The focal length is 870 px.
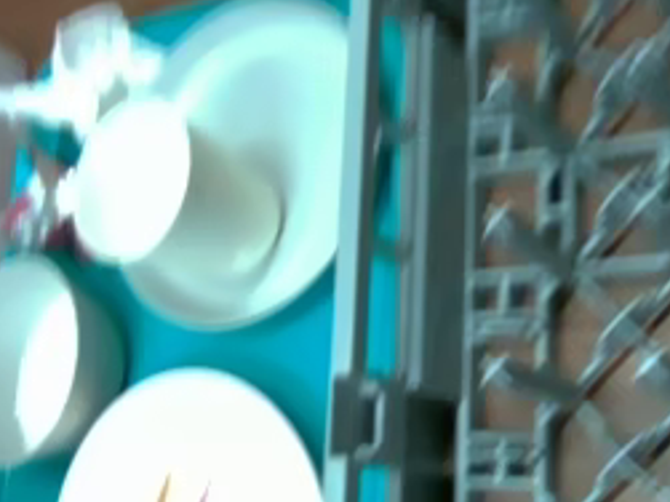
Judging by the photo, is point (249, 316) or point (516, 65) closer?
point (516, 65)

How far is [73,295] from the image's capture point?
49.0 cm

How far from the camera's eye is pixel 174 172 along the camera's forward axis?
0.401 meters

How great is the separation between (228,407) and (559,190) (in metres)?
0.201

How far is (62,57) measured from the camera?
54.9cm

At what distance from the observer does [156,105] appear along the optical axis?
416 millimetres

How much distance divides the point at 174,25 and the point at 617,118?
0.302m

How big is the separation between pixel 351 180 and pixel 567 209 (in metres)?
0.100

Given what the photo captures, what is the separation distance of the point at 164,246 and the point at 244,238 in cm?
5.4

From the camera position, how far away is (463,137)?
392 mm

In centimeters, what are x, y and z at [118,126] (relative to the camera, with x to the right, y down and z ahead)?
(-10.2, -5.9, 42.9)

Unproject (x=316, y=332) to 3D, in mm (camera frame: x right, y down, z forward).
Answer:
(-9, 42, 445)

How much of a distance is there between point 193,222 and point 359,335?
123mm

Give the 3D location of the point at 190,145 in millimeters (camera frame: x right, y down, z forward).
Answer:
(-64, -47, 400)

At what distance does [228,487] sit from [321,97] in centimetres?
21.3

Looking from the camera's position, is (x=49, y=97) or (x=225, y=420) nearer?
(x=225, y=420)

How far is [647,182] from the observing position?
1.166 feet

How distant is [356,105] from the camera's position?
0.340m

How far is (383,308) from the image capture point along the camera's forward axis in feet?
1.227

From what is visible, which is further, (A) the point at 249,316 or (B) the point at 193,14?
(B) the point at 193,14

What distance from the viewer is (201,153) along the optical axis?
40.6cm

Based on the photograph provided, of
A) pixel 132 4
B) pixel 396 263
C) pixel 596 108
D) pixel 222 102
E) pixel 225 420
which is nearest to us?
pixel 396 263

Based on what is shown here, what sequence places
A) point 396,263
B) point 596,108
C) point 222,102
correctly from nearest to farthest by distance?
1. point 396,263
2. point 596,108
3. point 222,102
